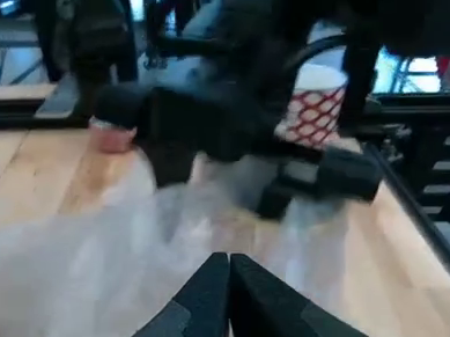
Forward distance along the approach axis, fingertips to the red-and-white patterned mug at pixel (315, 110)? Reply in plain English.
30.6 cm in the pointing direction.

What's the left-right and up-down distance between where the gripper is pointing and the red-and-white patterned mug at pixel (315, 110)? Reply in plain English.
Translate 11.3 cm right and 1.7 cm up.

